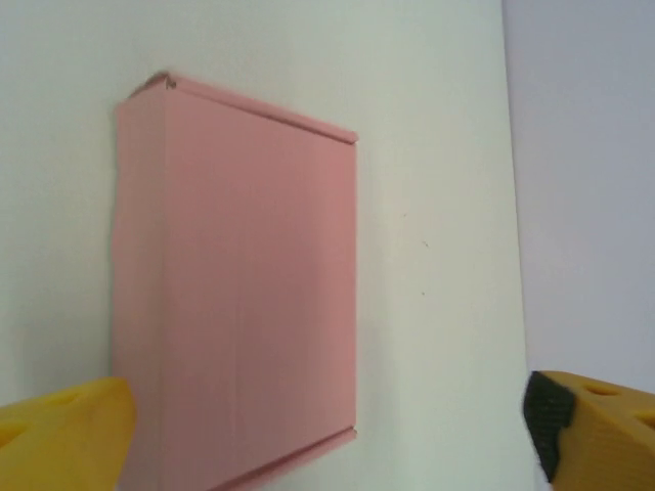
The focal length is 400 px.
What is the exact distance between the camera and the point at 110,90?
0.511 ft

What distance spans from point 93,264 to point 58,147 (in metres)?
0.044

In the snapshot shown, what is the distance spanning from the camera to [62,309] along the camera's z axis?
14.3 cm

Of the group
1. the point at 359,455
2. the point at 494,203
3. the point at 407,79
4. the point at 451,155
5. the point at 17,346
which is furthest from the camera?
the point at 494,203

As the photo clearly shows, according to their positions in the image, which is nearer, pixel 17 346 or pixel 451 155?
pixel 17 346

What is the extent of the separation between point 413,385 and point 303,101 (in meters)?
0.228

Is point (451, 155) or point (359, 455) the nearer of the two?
point (359, 455)

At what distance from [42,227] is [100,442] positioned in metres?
0.092

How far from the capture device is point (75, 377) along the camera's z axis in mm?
146

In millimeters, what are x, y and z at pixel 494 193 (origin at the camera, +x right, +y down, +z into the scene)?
(185, -57, 445)

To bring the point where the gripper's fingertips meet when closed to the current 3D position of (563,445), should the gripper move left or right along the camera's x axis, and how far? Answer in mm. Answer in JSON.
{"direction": "right", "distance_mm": 47}

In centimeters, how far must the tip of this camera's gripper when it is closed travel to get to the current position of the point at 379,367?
20.1

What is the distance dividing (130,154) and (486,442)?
44.2 centimetres

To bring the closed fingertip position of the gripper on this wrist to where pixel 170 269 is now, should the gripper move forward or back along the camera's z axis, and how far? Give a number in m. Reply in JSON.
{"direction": "forward", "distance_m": 0.036}

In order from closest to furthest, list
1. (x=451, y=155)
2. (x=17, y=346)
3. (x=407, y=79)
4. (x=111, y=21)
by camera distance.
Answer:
1. (x=17, y=346)
2. (x=111, y=21)
3. (x=407, y=79)
4. (x=451, y=155)

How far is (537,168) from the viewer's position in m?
0.468

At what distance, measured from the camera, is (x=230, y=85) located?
19.7 centimetres

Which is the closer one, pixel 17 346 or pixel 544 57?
pixel 17 346

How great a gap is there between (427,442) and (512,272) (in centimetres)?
24.3

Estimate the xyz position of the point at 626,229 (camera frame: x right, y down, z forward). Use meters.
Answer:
(0.311, -0.016, 0.414)

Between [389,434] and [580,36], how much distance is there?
1.466ft

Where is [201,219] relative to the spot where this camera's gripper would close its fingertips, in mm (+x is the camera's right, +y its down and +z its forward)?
(-45, -44, 45)

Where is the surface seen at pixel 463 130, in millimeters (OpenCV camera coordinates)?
(131, -112, 390)

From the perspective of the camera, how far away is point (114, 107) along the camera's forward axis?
0.157 meters

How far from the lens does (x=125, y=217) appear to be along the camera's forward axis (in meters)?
0.149

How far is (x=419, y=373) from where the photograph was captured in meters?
0.323

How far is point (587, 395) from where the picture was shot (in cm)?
7.7
